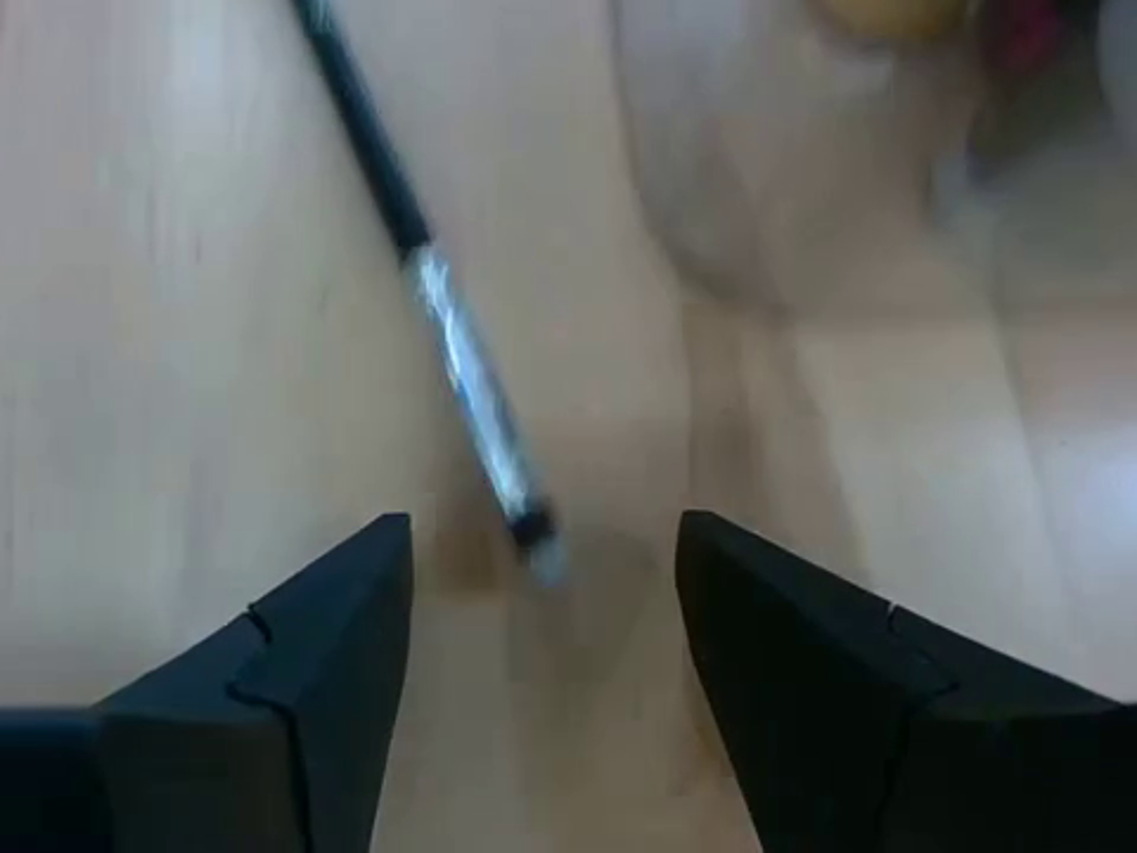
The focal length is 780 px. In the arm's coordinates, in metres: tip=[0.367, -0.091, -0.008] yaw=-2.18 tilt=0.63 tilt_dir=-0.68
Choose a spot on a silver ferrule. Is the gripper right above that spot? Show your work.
Silver ferrule: at (463, 356)
Going straight down, the gripper lands at: (559, 554)
Gap right in the image ≈ -0.014 m
Gap up in the image ≈ 0.029 m
Image right, in the arm's axes = (cos(yaw), sin(yaw)) = (cos(-2.18), sin(-2.18)) = (-0.572, -0.820)
Image up, in the arm's axes = (-sin(yaw), cos(yaw)) = (0.820, -0.572)
Move = gap right × image right + gap up × image up = -0.014 × (-0.572, -0.820) + 0.029 × (0.820, -0.572) = (0.032, -0.005) m
New position = tip + move = (0.367, -0.091) + (0.032, -0.005) = (0.399, -0.096) m
Length of the move = √(0.032² + (-0.005)²) = 0.032 m
Lined up (within 0.02 m)? 0.032 ≥ 0.02, so no
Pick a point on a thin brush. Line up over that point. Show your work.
Thin brush: at (427, 271)
Going straight down, the gripper lands at: (559, 554)
Gap right in the image ≈ -0.020 m
Gap up in the image ≈ 0.043 m
Image right, in the arm's axes = (cos(yaw), sin(yaw)) = (cos(-2.18), sin(-2.18)) = (-0.572, -0.820)
Image up, in the arm's axes = (-sin(yaw), cos(yaw)) = (0.820, -0.572)
Move = gap right × image right + gap up × image up = -0.020 × (-0.572, -0.820) + 0.043 × (0.820, -0.572) = (0.047, -0.008) m
New position = tip + move = (0.367, -0.091) + (0.047, -0.008) = (0.414, -0.099) m
Length of the move = √(0.047² + (-0.008)²) = 0.048 m
Already lined up (within 0.02 m)? 0.048 ≥ 0.02, so no
